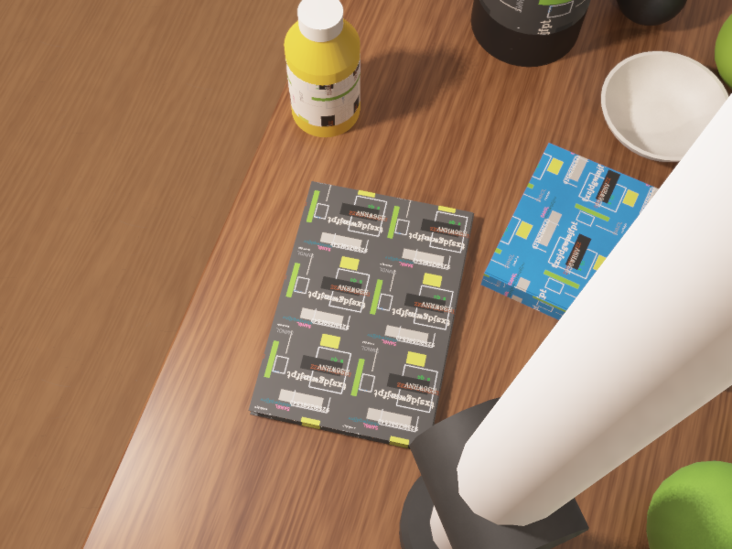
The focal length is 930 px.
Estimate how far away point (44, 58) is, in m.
1.878
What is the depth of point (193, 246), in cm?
171.1
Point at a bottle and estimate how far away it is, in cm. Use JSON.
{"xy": [323, 69], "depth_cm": 63.2}
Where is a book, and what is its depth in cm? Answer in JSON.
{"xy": [364, 316], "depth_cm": 63.6}
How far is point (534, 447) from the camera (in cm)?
33.0
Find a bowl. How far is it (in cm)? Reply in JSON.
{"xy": [661, 103], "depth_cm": 71.6}
